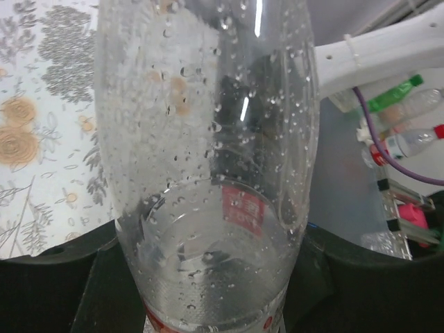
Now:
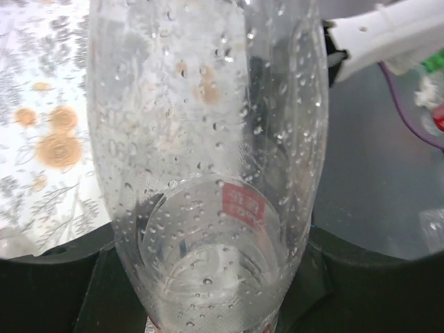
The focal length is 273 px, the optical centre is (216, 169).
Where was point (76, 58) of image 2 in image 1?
[41, 48]
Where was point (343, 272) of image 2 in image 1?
on the gripper
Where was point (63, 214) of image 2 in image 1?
[8, 219]
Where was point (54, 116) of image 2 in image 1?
[8, 107]
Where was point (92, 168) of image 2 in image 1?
[50, 169]
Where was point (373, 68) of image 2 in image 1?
[326, 102]
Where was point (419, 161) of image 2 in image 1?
[360, 189]
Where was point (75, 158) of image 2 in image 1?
[30, 156]
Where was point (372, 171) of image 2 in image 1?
[323, 195]
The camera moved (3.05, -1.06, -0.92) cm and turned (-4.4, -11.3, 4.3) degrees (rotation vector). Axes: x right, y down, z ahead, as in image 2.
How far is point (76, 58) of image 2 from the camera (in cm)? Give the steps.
Same point in image 1: (41, 48)
Lens distortion: small
With the camera's turn undone = (41, 48) rotated by (4.4, 11.3, -4.3) degrees = (96, 47)
Disparity in x = 96 - 76 = 20 px
Pixels from centre = 96 - 216 = -120 px
Depth = (focal length * move right - pixels from centre * move ahead) / disparity = (273 * 3.05 - (-120) * (-0.92)) / 20 = (832.65 - 110.4) / 20 = 722.25 / 20 = 36.1 cm
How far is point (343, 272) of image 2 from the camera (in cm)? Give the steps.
Same point in image 1: it moves with the camera, so can't triangulate
Depth by eye ~ 5.3 cm
